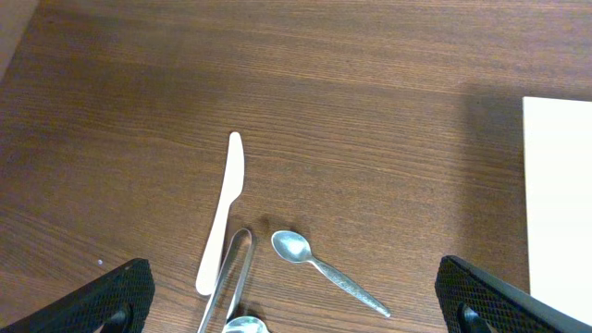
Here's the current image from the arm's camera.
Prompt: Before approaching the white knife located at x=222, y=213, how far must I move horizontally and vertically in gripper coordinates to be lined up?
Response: In the gripper's frame, pointing the fingers straight at the white knife located at x=222, y=213 calls for a shift of 82 millimetres to the left and 118 millimetres down.

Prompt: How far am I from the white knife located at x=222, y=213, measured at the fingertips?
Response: Straight-line range from the fingertips to the white knife located at x=222, y=213: 249 millimetres.

